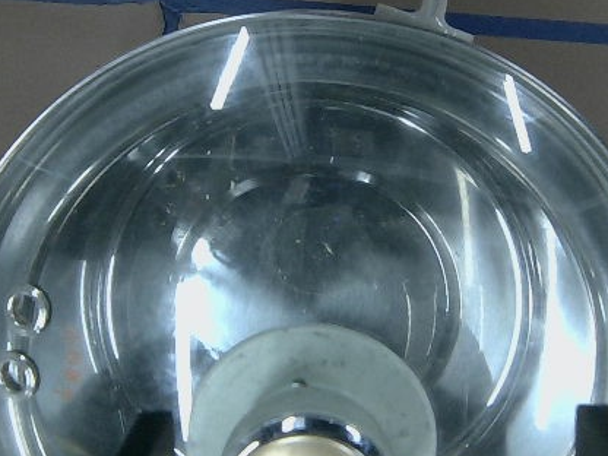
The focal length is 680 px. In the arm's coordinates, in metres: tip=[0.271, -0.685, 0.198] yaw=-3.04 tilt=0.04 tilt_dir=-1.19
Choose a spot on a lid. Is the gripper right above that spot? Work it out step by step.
Lid: at (383, 233)
Spot straight below the gripper: (368, 409)
Gap right in the picture ≈ 0.011 m
Gap up in the picture ≈ 0.032 m
Picture right, in the arm's axes = (cos(yaw), sin(yaw)) = (cos(-3.04), sin(-3.04)) = (-0.995, -0.101)
Picture up, in the arm's axes = (-sin(yaw), cos(yaw)) = (0.101, -0.995)
Move = gap right * picture right + gap up * picture up = 0.011 * (-0.995, -0.101) + 0.032 * (0.101, -0.995) = (-0.008, -0.033) m
Target = tip + move = (0.271, -0.685) + (-0.008, -0.033) = (0.263, -0.718) m
Length of the move = sqrt((-0.008)^2 + (-0.033)^2) = 0.034 m
Lined up (within 0.02 m)? 0.034 >= 0.02, so no
